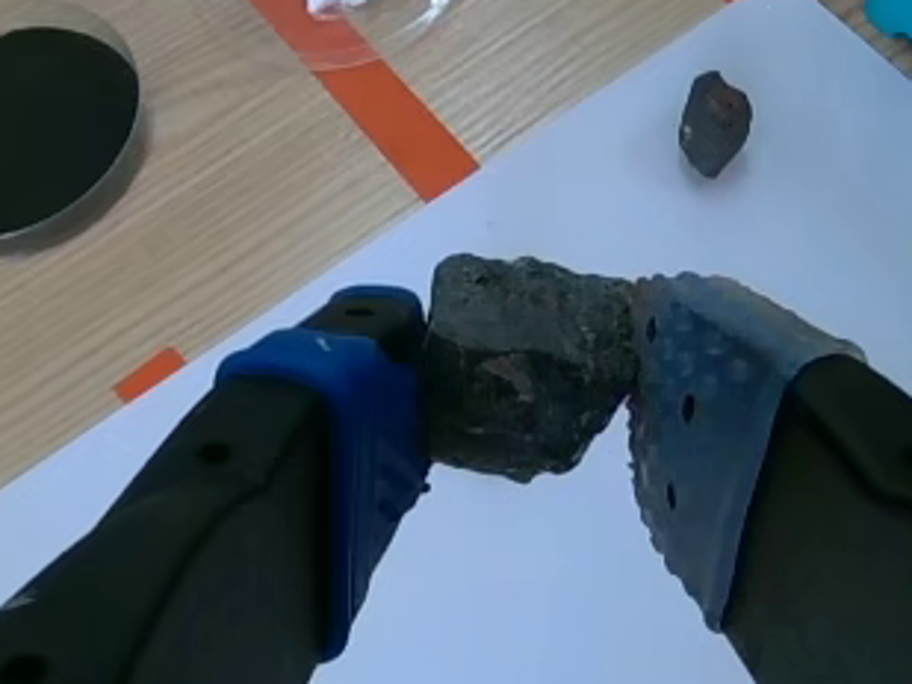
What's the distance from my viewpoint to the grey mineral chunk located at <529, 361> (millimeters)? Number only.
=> 127
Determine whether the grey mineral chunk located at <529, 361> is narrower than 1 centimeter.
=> No.
